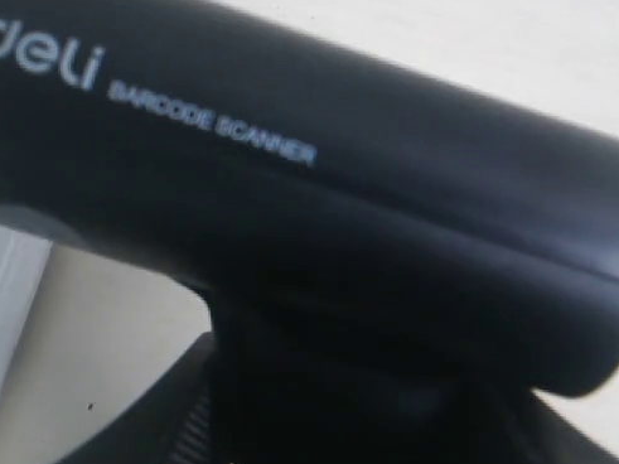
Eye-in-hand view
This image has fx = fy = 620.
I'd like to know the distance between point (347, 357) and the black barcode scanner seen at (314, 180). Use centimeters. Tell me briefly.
As the crow flies, point (347, 357) to the black barcode scanner seen at (314, 180) is 3.0 centimeters.
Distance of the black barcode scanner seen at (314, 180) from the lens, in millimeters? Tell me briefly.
The black barcode scanner seen at (314, 180) is at a depth of 81 millimeters.
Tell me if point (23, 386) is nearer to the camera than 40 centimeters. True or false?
true
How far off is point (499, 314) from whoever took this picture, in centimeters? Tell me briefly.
The range from the camera to point (499, 314) is 8.4 centimeters.
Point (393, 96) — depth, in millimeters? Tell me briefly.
The estimated depth of point (393, 96) from the camera is 85 millimeters.
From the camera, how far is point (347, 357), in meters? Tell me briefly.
From the viewpoint of this photo, point (347, 357) is 0.096 meters away.
